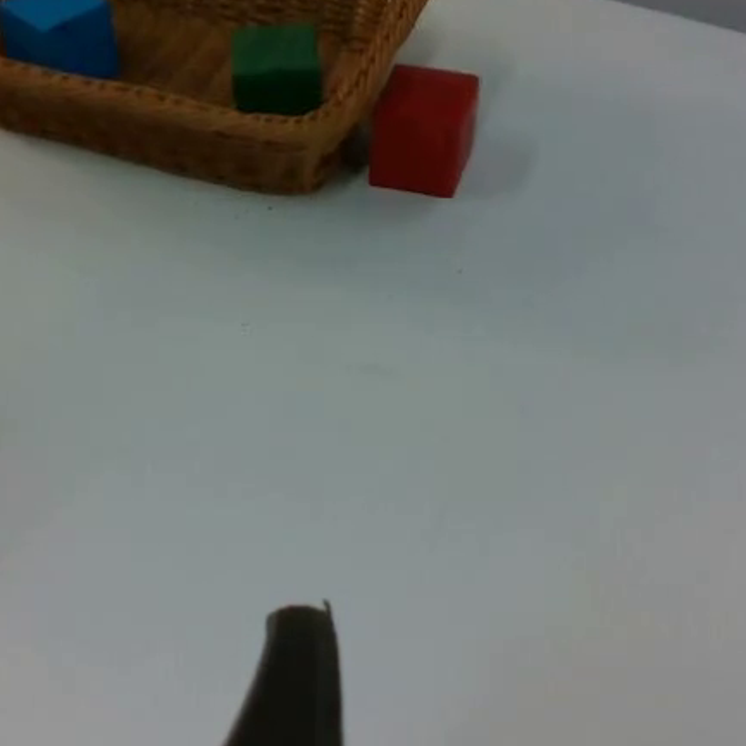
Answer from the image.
[request] Can you tell whether the red cube at [422, 123] is broader than 0.12 m? Write 1 for yes and 0 for no.
[reply] 0
[request] depth from camera for the green cube at [278, 62]
[reply] 0.574 m
